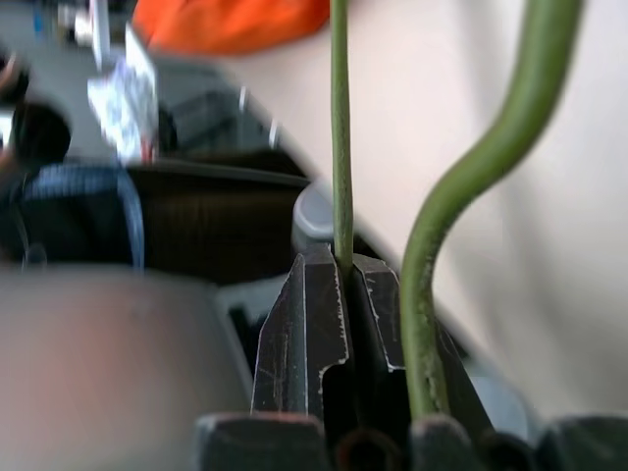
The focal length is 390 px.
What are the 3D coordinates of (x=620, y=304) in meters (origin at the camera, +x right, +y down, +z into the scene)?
(0.074, 0.017, 0.090)

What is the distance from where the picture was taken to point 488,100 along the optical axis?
0.364ft

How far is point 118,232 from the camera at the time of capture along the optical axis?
0.671 metres

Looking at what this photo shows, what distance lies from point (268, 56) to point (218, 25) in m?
0.030

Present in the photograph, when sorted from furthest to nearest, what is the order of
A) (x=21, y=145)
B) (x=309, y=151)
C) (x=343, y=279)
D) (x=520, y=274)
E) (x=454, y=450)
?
1. (x=21, y=145)
2. (x=309, y=151)
3. (x=520, y=274)
4. (x=343, y=279)
5. (x=454, y=450)

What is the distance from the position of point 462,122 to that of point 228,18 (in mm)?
139

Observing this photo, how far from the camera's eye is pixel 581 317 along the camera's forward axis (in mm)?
97

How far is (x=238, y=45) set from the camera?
20.1cm

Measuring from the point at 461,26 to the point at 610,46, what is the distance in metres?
0.041

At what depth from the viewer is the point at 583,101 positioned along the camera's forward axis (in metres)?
0.092

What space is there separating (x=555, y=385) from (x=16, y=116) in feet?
1.344

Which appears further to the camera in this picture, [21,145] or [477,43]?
[21,145]

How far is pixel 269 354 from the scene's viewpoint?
0.205 ft

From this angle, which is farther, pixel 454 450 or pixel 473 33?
pixel 473 33

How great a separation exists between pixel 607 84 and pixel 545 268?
4.6 centimetres

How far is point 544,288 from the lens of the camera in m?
0.104

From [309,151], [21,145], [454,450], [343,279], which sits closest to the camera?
[454,450]

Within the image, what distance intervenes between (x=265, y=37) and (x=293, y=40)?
1.4 centimetres

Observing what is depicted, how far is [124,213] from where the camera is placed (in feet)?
2.208

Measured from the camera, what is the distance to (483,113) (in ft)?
0.370

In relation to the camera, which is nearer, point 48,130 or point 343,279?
point 343,279

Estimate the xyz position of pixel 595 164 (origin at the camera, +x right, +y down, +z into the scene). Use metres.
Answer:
(0.068, -0.017, 0.091)

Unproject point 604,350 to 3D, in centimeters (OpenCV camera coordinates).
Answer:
(7.3, 2.9, 9.4)
